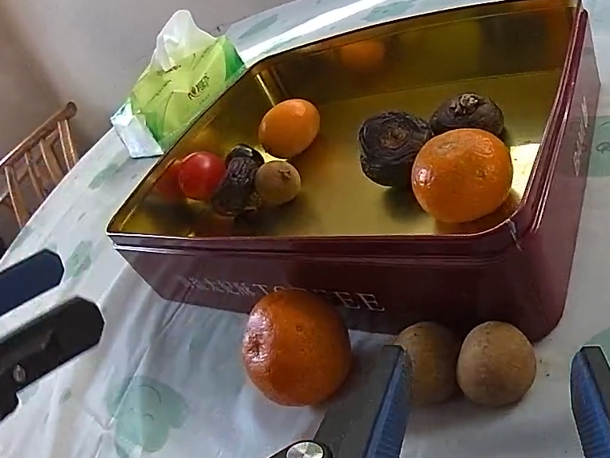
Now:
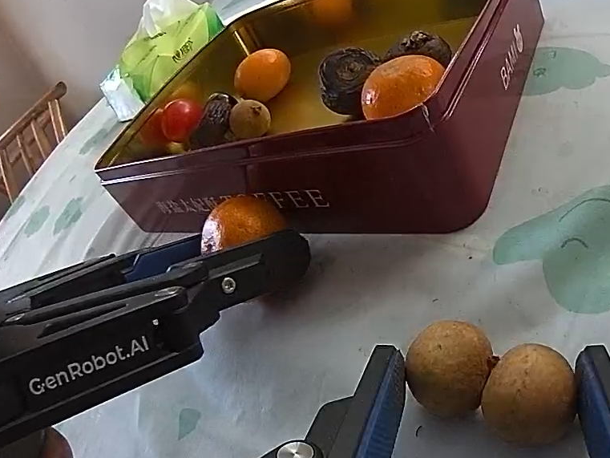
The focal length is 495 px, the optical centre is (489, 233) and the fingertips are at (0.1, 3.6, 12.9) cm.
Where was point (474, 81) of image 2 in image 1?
[553, 178]
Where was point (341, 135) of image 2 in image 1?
[406, 244]
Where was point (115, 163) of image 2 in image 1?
[130, 224]
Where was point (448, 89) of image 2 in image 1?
[532, 197]
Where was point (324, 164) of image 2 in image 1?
[384, 271]
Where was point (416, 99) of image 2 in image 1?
[486, 194]
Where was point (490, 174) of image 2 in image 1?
[564, 276]
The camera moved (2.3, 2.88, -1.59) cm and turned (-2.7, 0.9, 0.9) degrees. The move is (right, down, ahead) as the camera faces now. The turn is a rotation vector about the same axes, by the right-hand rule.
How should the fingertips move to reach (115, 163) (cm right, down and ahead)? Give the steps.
Same point in image 1: (130, 224)
Lens distortion: too large to triangulate
Depth ≈ 23.6 cm
Right of the camera ≈ -22.9 cm
Down from the camera ≈ -4.3 cm
Offset = (right, down, depth) - fingertips = (-22.9, -4.3, 23.6) - (0.1, 3.6, 12.9) = (-23.0, -7.9, 10.7) cm
Would the fingertips close on that exact spot? no
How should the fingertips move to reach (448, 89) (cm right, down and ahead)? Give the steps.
Same point in image 1: (532, 197)
Lens distortion: small
Without the rotation = (532, 197) rotated by (2.7, -0.9, -0.9) degrees = (524, 173)
Shift in y = 173 - 89 = 84 px
Pixels from centre = 173 - 233 = -60 px
Depth = (focal length * move down - pixels from centre * move ahead) / shift = (495 * 2.88 - (-60) * (-1.59)) / 84 = (1425.6 - 95.4) / 84 = 1330.2 / 84 = 15.8 cm
Right of the camera ≈ -1.4 cm
Down from the camera ≈ -4.8 cm
Offset = (right, down, depth) - fingertips = (-1.4, -4.8, 15.8) - (0.1, 3.6, 12.9) = (-1.5, -8.4, 2.9) cm
Would the fingertips close on that exact spot? no
